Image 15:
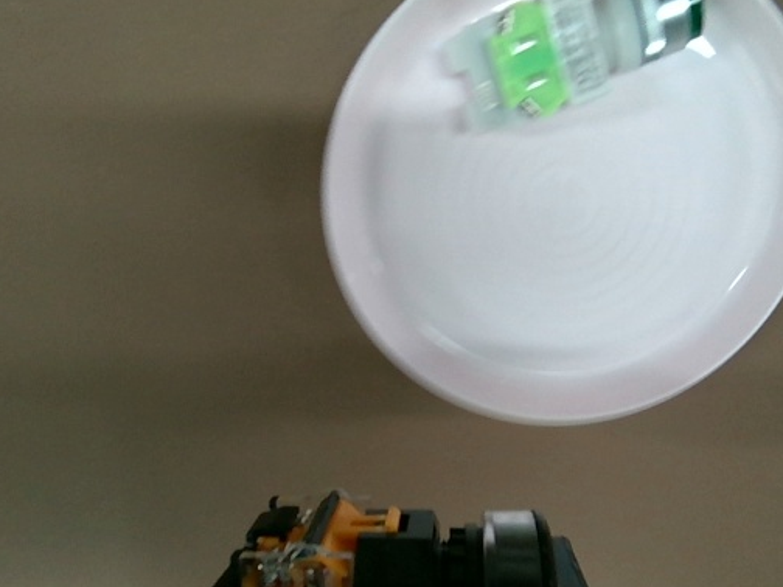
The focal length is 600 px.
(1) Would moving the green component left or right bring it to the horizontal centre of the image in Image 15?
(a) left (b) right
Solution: a
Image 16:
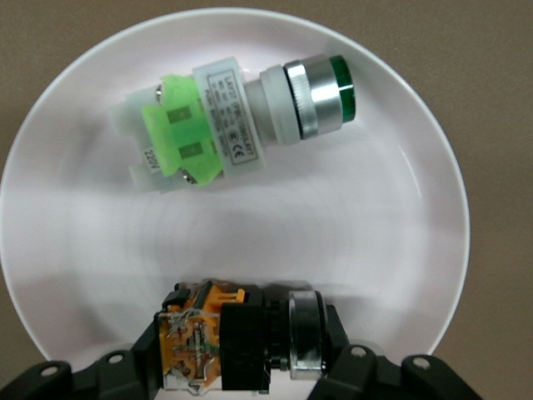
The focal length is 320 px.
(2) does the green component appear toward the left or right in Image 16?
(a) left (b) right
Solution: a
